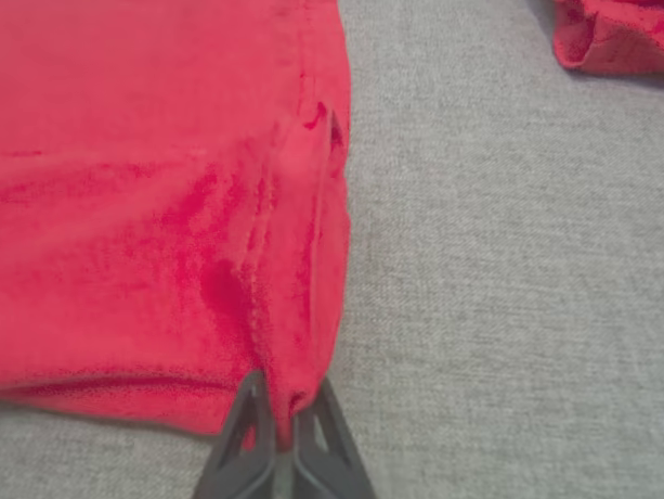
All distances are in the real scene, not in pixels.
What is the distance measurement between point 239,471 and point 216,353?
1.50 inches

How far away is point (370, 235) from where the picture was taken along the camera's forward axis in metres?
0.139

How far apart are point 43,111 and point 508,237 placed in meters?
0.134

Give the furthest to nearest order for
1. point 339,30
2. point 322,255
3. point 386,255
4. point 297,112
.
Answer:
point 339,30, point 297,112, point 386,255, point 322,255

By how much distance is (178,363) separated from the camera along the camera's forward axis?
103 mm

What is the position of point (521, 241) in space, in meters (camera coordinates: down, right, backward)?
(-0.002, 0.047, -0.143)

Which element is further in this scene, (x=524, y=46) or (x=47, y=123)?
(x=524, y=46)

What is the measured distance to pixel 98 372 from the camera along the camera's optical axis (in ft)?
0.328

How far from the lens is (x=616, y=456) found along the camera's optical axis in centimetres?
10.7

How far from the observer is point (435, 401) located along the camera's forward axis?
0.110 metres

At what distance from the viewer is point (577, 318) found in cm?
12.8

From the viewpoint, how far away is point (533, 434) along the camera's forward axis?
0.353 feet

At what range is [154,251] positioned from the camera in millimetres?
120

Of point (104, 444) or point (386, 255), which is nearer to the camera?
point (104, 444)

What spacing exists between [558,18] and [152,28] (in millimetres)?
151

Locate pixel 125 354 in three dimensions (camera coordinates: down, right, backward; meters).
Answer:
(0.021, -0.042, -0.103)

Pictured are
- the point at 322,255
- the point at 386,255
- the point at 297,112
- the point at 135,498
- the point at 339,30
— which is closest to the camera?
the point at 135,498

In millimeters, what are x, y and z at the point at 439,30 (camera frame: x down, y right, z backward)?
(-81, 39, -221)

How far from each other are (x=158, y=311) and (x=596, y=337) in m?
0.097

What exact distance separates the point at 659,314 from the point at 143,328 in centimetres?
11.8

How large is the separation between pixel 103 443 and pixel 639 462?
0.346 ft

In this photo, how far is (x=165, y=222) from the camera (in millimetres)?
125

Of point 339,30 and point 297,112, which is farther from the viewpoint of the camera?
point 339,30
